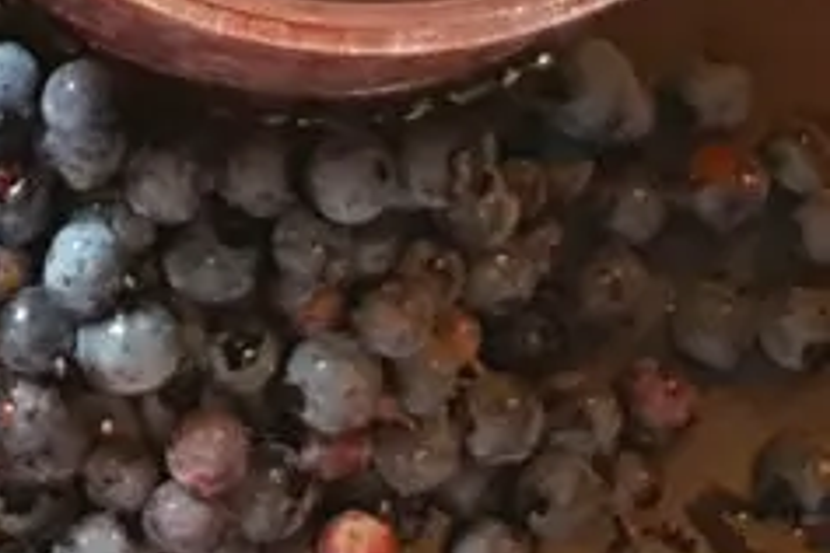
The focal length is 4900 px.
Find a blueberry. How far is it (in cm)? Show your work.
Position in the image: (131, 351)
Opposite edges: (82, 365), (180, 334)
Apparent span = √((180 - 82)² + (365 - 334)²) = 103 px
True span ≈ 1.1 cm
Distance = focal length × true span / apparent span = 4900 × 1.1 / 103 = 52.3 cm
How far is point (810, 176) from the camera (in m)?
0.531
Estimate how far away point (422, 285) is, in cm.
51.6
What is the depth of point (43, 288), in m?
0.512
